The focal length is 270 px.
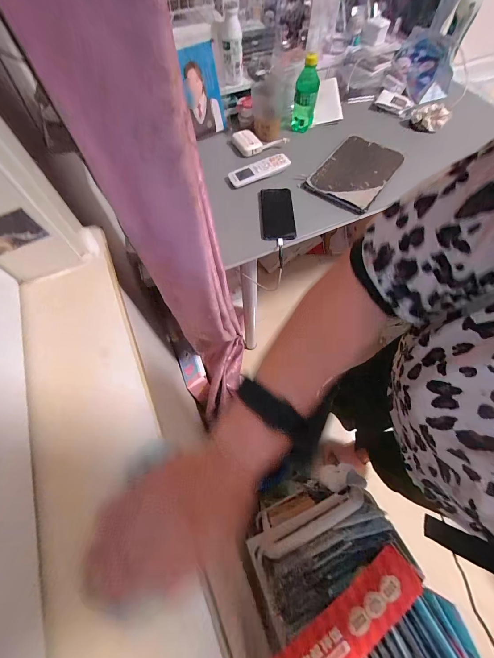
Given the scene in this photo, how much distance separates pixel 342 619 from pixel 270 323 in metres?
1.10

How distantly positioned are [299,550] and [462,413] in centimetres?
37.6

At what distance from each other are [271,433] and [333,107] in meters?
0.95

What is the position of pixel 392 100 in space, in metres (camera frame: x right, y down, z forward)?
(0.453, -0.712, 0.827)

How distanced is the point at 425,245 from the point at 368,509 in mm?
465

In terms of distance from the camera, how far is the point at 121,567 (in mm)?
219

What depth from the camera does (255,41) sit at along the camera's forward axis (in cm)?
75.9

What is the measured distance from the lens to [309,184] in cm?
67.0

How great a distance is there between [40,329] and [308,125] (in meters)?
0.87

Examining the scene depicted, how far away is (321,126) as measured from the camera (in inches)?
31.11

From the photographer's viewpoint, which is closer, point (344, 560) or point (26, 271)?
point (26, 271)

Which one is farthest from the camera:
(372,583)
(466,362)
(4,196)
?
(372,583)

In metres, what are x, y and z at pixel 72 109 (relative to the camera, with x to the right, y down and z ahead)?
(-0.179, -0.225, 0.274)

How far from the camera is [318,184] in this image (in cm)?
66.1

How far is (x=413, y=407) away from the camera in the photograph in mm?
228

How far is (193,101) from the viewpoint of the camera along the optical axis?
0.70 m

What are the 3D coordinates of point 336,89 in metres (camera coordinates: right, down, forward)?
(0.270, -0.723, 0.804)

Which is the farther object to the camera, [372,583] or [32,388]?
[372,583]

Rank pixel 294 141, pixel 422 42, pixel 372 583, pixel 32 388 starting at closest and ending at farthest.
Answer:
1. pixel 32 388
2. pixel 372 583
3. pixel 294 141
4. pixel 422 42

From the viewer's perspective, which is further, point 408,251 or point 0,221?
point 0,221

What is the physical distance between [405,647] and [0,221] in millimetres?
762

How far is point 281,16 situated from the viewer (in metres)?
0.80

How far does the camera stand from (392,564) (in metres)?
0.40
